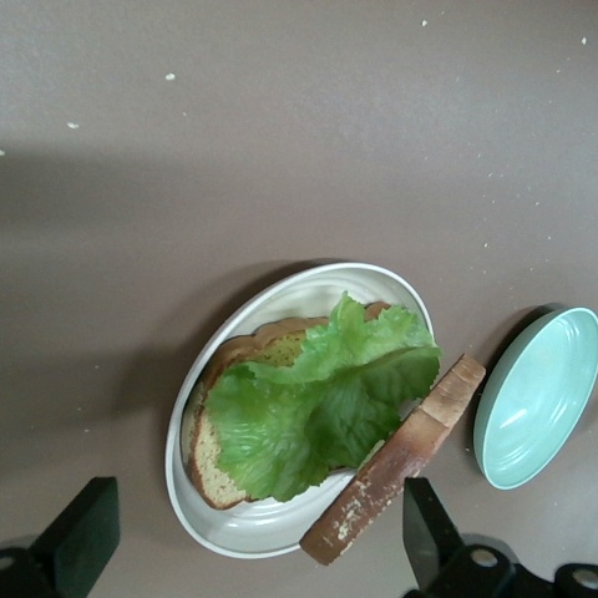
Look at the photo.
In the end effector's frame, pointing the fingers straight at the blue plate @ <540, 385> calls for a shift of 27 centimetres to the right and 6 centimetres down.
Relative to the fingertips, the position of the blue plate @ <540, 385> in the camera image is higher.
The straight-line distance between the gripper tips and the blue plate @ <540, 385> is 45 centimetres.
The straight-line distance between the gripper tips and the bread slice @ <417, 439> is 10 centimetres.
